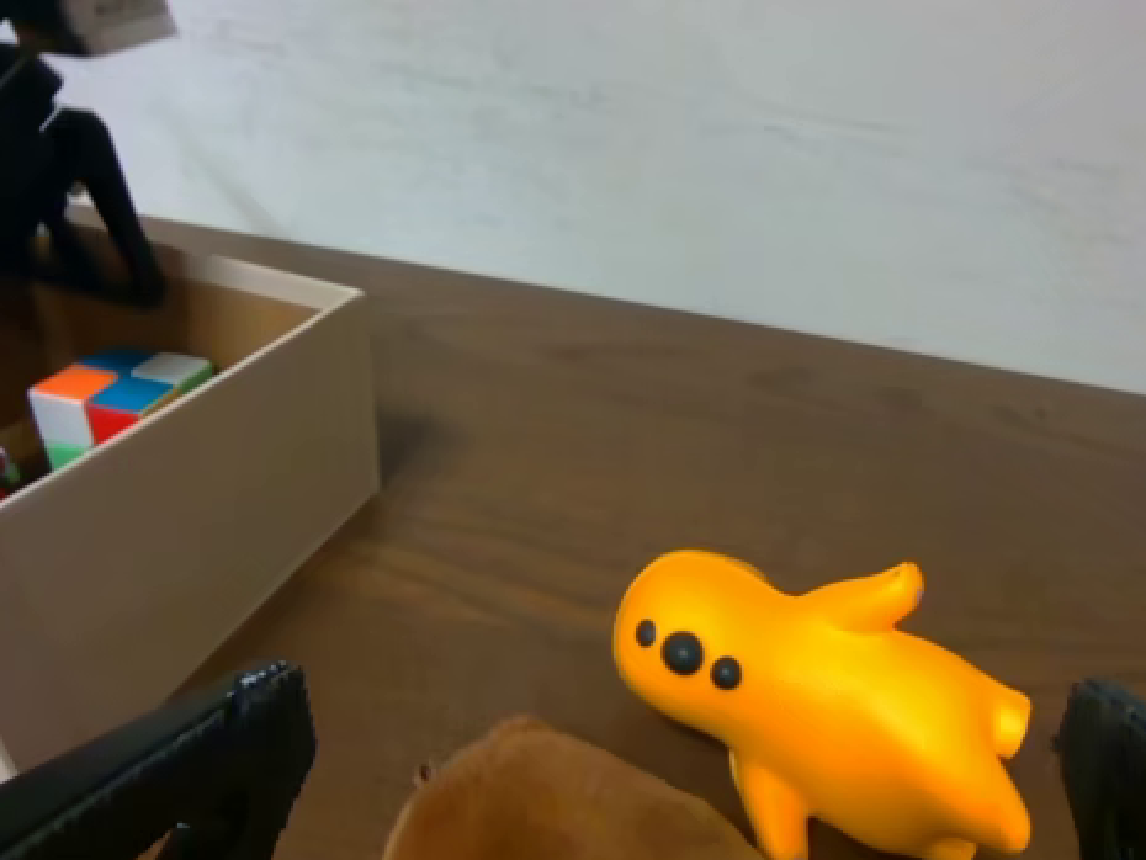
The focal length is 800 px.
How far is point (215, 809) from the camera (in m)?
0.080
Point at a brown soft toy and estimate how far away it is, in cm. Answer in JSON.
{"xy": [533, 814], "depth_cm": 19.5}
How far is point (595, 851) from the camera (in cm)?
18.8
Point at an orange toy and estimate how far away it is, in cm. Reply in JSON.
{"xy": [868, 728], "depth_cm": 23.5}
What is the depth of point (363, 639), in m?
0.314
